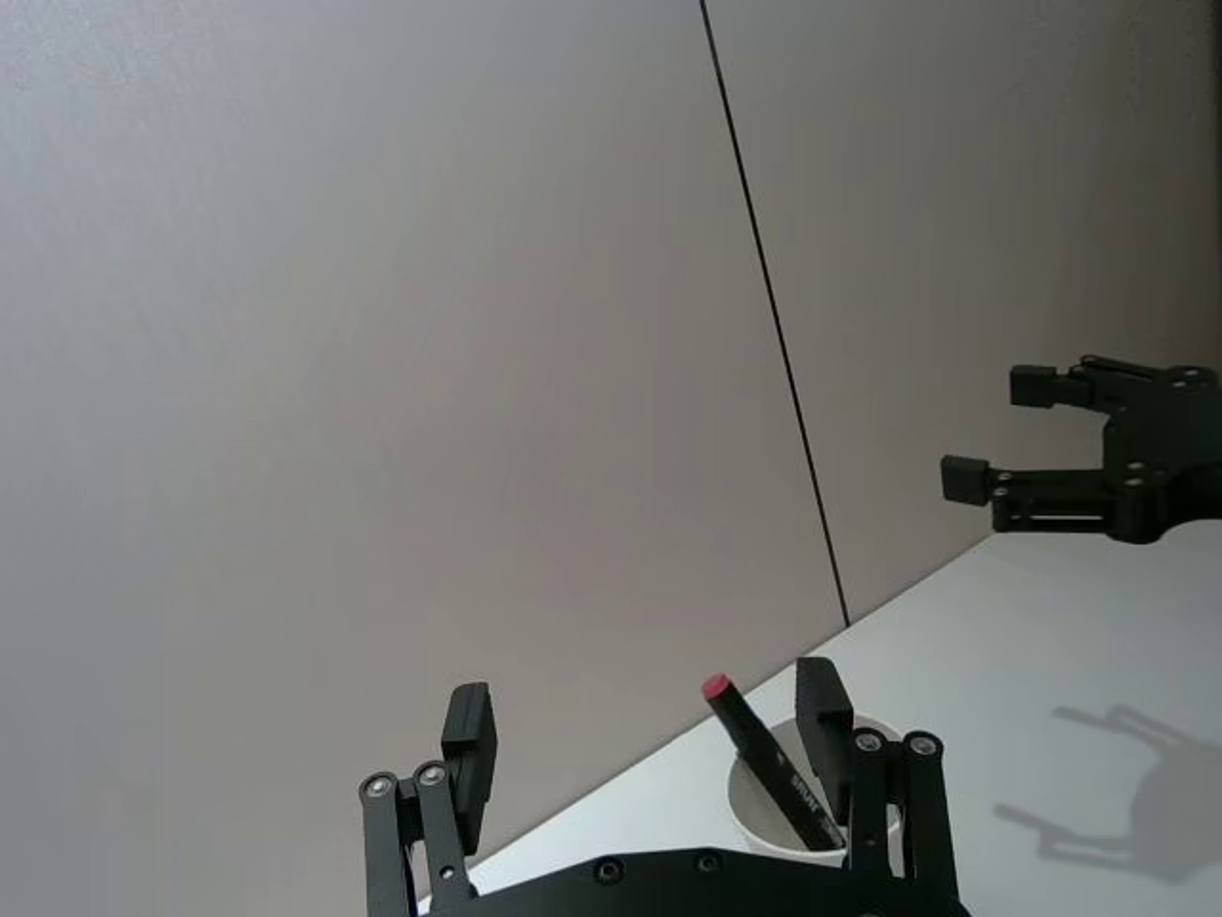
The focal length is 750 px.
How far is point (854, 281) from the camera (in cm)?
61.7
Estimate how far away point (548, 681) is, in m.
0.56
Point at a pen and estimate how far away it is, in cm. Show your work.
Position in the image: (774, 761)
Endpoints: (707, 680), (830, 850)
Apparent span = √((830 - 707)² + (850 - 680)²) = 210 px
Real span ≈ 9.5 cm
Depth = focal length × real span / apparent span = 750 × 9.5 / 210 = 33.9 cm
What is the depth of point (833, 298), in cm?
61.1
